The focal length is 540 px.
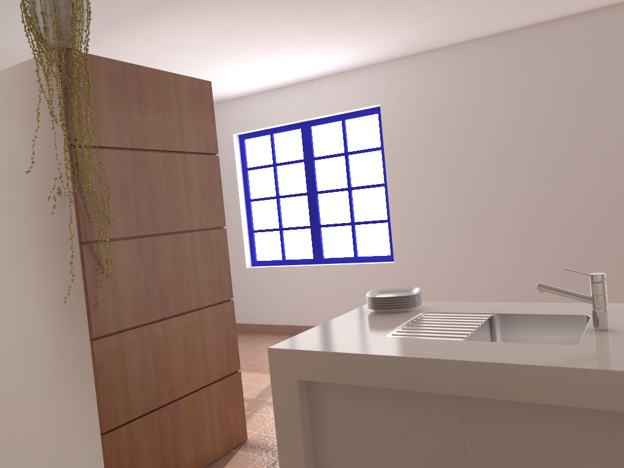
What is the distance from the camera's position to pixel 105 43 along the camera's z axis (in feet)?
11.9

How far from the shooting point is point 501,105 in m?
4.30

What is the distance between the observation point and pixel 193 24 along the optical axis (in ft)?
11.3

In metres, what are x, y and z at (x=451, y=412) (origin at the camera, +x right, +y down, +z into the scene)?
(0.40, 0.51, 1.54)

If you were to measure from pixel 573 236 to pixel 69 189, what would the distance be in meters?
3.54

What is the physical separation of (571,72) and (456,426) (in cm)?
340

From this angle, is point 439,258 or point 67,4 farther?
point 439,258

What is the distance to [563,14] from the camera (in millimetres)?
3954

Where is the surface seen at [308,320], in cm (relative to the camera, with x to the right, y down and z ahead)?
(-4, 87, 545)

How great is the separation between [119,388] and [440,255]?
3.08m

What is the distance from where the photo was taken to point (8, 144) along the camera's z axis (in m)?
2.44

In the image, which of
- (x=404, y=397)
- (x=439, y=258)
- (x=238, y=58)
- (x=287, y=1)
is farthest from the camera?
(x=439, y=258)

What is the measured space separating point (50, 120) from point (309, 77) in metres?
3.16

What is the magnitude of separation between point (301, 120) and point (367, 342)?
3.84 m

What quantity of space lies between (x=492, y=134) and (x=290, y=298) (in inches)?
99.1

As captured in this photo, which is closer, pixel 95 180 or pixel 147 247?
pixel 95 180

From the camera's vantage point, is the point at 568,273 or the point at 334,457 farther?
the point at 568,273

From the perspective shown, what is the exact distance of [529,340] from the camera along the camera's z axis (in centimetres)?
195

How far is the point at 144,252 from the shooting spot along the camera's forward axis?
2.49m

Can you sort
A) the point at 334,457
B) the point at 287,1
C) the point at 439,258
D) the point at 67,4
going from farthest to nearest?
the point at 439,258 > the point at 287,1 > the point at 67,4 > the point at 334,457

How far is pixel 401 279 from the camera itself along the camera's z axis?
4877mm

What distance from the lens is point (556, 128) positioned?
4107 millimetres

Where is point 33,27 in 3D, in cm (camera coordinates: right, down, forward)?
(-113, -83, 218)
